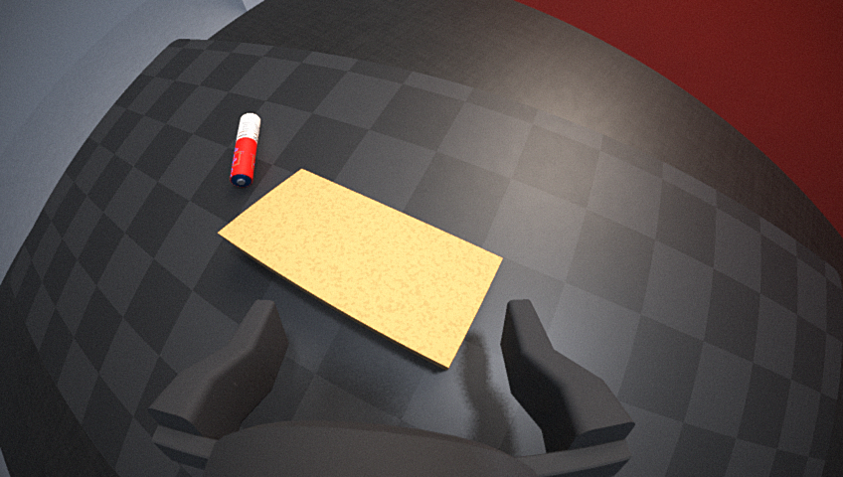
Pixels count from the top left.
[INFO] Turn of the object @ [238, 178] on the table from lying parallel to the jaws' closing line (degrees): 82
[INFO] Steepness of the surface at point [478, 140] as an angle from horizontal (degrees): 0
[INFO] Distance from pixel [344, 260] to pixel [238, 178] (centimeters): 9.2
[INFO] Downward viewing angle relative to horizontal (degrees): 66
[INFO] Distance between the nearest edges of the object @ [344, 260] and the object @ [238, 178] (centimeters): 2.2
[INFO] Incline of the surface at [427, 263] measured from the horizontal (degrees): 24
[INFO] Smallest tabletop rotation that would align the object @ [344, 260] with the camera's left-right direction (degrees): 28
